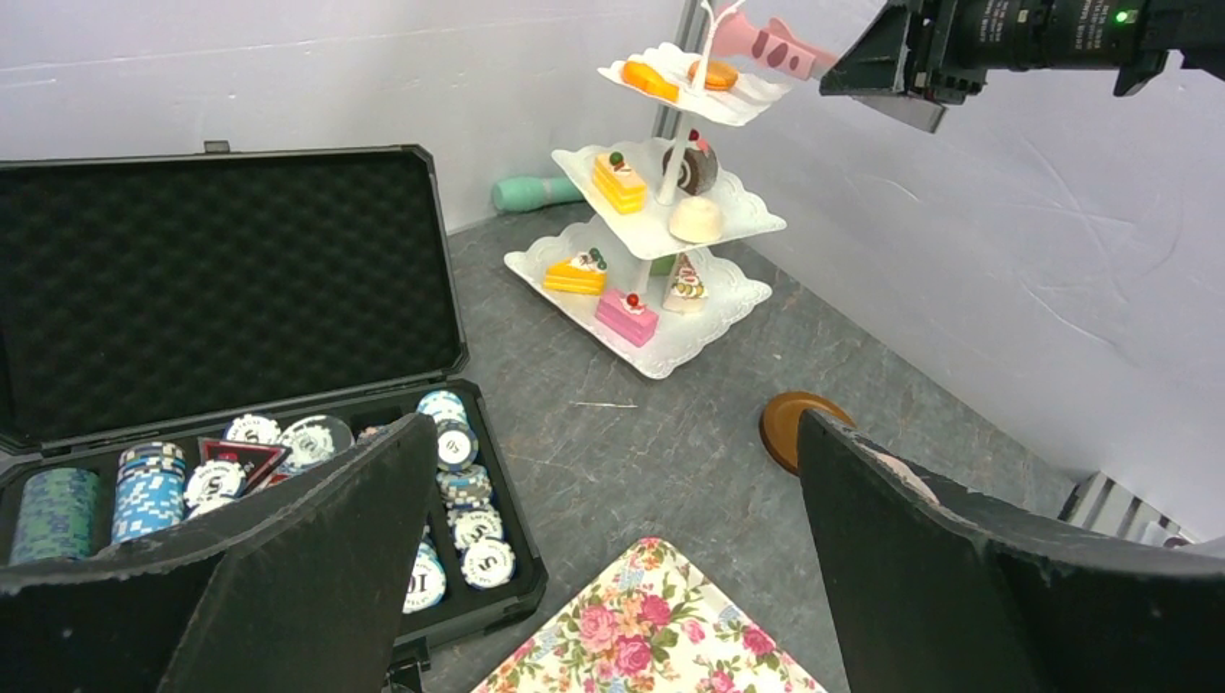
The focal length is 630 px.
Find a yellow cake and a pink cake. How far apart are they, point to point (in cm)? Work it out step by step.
Yellow cake: at (619, 181), depth ≈ 63.2 cm
Pink cake: at (623, 314), depth ≈ 68.9 cm
Offset across the image ≈ 13.1 cm
Depth offset = 68.9 - 63.2 = 5.7 cm
Straight-line distance = √(offset across the image² + depth offset²) = √(13.1² + 5.7²) = 14.3 cm
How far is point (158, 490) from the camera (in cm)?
41.9
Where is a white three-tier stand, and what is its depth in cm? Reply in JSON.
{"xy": [632, 237], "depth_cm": 61.3}
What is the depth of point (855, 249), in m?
0.830
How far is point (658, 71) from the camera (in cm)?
58.7
